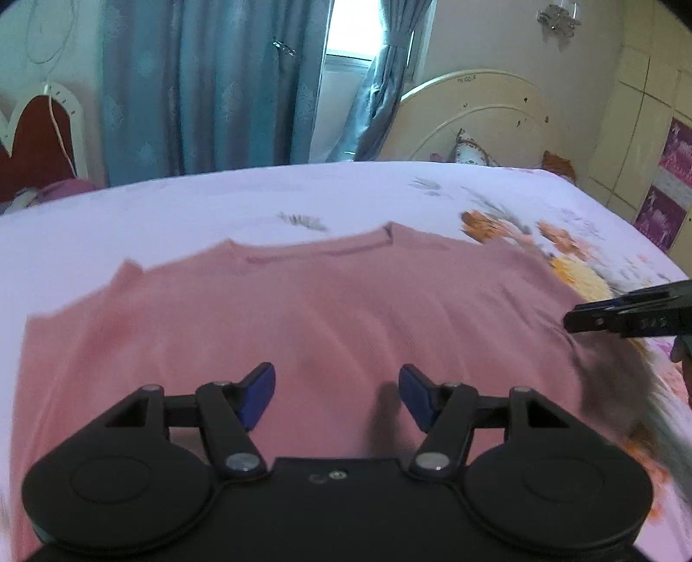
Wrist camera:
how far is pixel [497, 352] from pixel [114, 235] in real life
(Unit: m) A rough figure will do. 0.38 meters
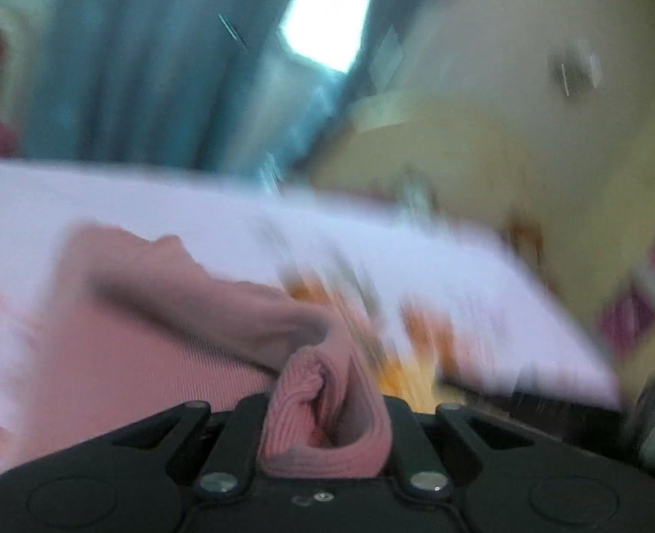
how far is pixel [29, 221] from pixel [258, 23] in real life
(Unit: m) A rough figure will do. 0.97 meters
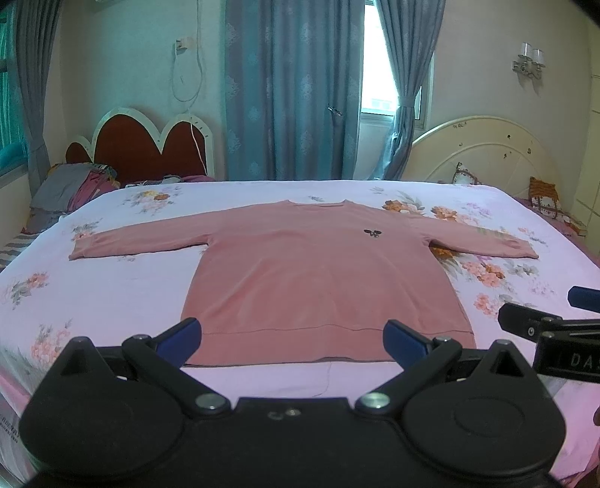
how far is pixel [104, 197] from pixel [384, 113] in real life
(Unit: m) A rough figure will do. 1.63 meters
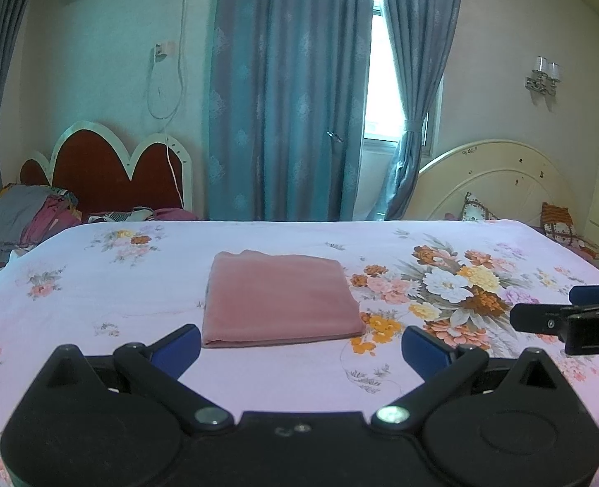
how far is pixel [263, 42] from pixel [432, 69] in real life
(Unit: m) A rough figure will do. 0.96 meters
